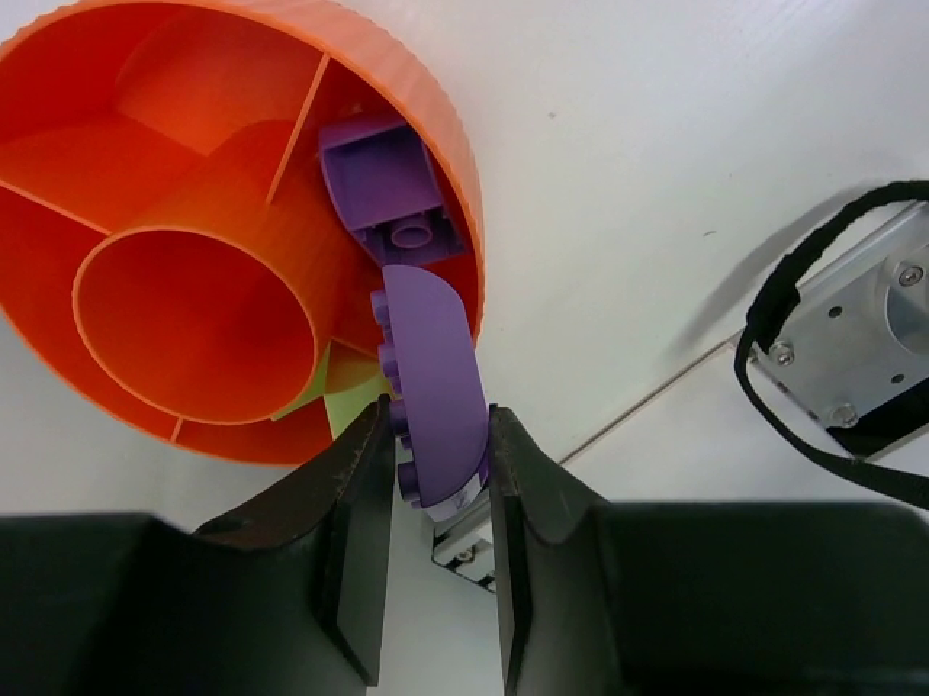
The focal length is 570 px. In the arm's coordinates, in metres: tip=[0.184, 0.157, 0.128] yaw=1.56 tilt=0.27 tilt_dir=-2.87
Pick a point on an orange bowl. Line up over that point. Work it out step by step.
Orange bowl: pixel (443, 138)
Spot straight below the gripper: (444, 419)
Error right in the image ~ -0.003 m
Error up in the image ~ 0.060 m
Image right, in the arm's axes = (cos(yaw), sin(yaw)) = (cos(1.56), sin(1.56)) = (0.011, 1.000)
Image up, in the arm's axes = (-sin(yaw), cos(yaw)) = (-1.000, 0.011)
Move = error right * image right + error up * image up = -0.003 * (0.011, 1.000) + 0.060 * (-1.000, 0.011) = (-0.060, -0.002) m
New position = tip + move = (0.184, 0.157) + (-0.060, -0.002) = (0.124, 0.155) m
Length of the move = sqrt((-0.060)**2 + (-0.002)**2) = 0.060 m
Lined up before moving (within 0.02 m)? 0.060 >= 0.02, so no
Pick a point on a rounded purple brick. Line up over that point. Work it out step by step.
Rounded purple brick: pixel (431, 350)
Spot straight below the gripper: (444, 419)
Error right in the image ~ -0.002 m
Error up in the image ~ 0.020 m
Image right, in the arm's axes = (cos(yaw), sin(yaw)) = (cos(1.56), sin(1.56)) = (0.011, 1.000)
Image up, in the arm's axes = (-sin(yaw), cos(yaw)) = (-1.000, 0.011)
Move = error right * image right + error up * image up = -0.002 * (0.011, 1.000) + 0.020 * (-1.000, 0.011) = (-0.020, -0.002) m
New position = tip + move = (0.184, 0.157) + (-0.020, -0.002) = (0.164, 0.155) m
Length of the move = sqrt((-0.020)**2 + (-0.002)**2) = 0.02010 m
Lined up before moving (within 0.02 m)? 0.02010 >= 0.02, so no
